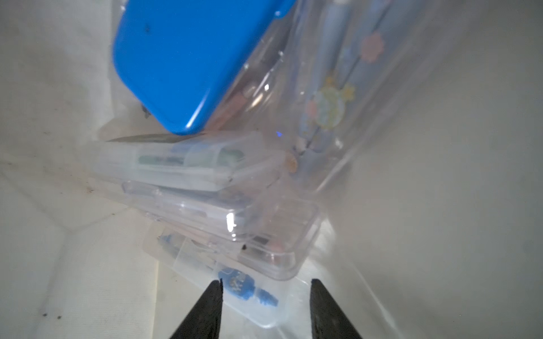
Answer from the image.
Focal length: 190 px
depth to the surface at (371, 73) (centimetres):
9.1
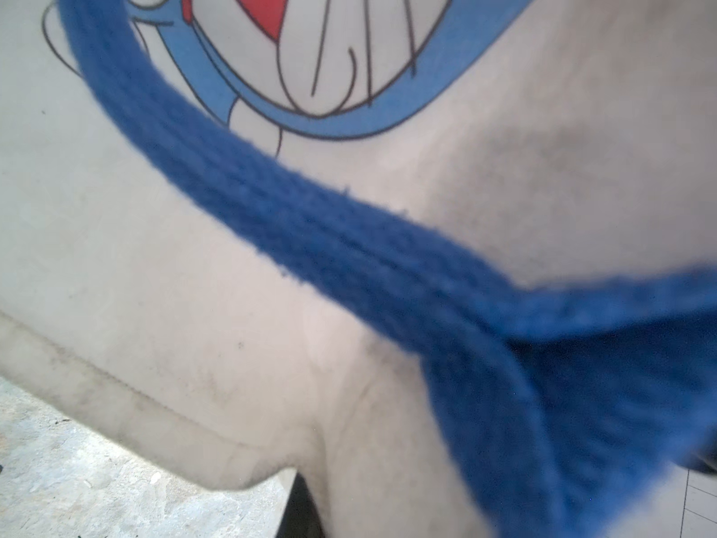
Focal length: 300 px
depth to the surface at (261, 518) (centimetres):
28.3
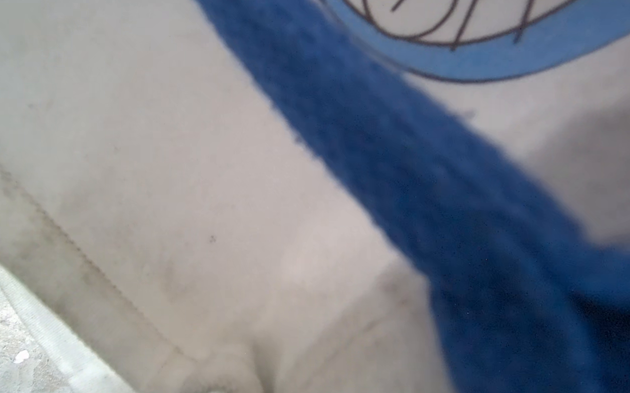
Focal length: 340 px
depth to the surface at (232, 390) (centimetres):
8.7
